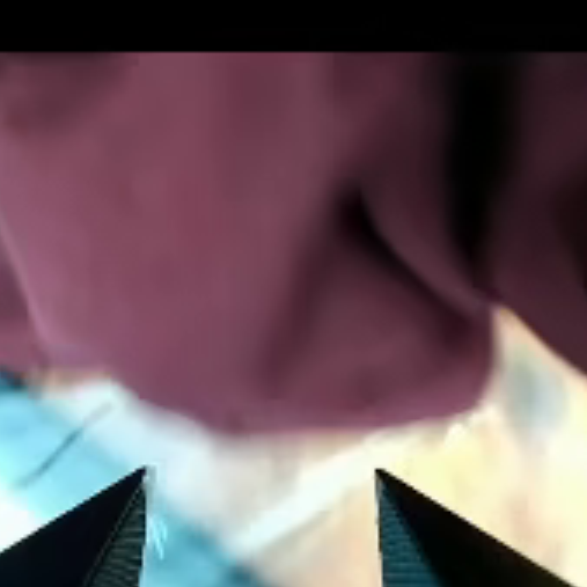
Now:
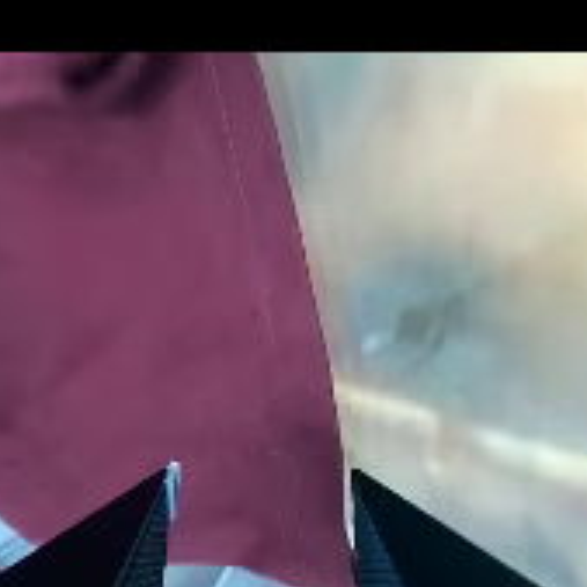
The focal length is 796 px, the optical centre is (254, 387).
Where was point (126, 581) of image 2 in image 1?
on the gripper
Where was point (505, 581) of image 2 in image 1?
on the gripper
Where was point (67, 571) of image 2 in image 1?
on the gripper
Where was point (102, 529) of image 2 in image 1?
on the gripper
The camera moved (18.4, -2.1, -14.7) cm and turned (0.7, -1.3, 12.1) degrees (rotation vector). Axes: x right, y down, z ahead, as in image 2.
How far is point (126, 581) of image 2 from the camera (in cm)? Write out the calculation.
Match in image 1: it moves with the camera, so can't triangulate
Depth by eye ≈ 12.6 cm
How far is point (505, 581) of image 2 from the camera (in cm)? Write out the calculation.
Match in image 1: it moves with the camera, so can't triangulate
Depth by eye ≈ 11.6 cm
